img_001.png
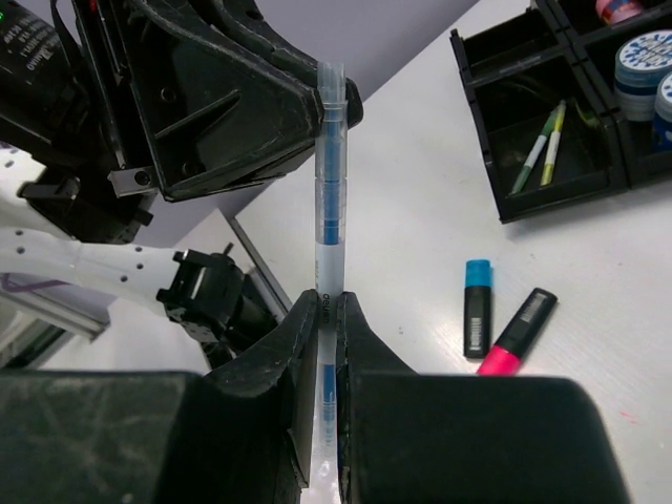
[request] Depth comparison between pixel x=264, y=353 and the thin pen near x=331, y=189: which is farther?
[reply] the thin pen near x=331, y=189
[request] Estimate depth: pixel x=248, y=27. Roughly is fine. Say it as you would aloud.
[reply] fifteen centimetres
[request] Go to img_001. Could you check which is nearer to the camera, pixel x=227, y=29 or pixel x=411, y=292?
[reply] pixel x=227, y=29
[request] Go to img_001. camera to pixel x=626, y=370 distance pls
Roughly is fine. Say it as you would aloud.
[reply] thirty-four centimetres
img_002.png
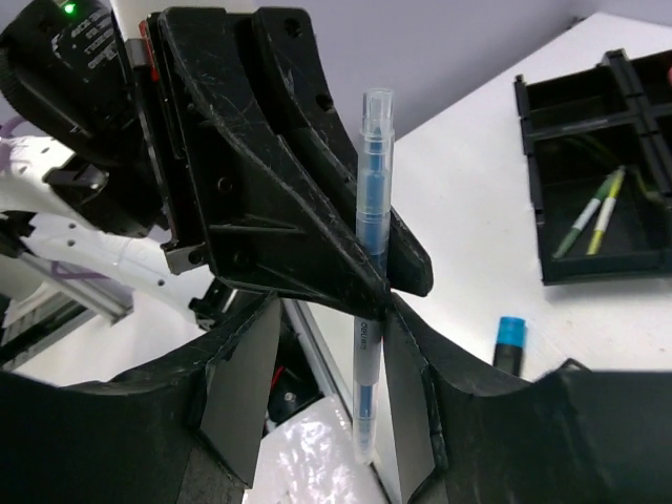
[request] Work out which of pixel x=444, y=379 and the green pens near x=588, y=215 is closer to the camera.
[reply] pixel x=444, y=379
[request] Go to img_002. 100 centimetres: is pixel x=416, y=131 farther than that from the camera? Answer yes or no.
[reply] no
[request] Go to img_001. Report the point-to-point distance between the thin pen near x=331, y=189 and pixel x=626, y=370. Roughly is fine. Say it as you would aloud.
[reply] thirty-four centimetres
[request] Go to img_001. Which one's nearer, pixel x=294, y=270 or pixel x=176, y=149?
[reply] pixel x=176, y=149
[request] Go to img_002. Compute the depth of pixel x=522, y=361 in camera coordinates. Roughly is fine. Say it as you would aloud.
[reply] forty-one centimetres
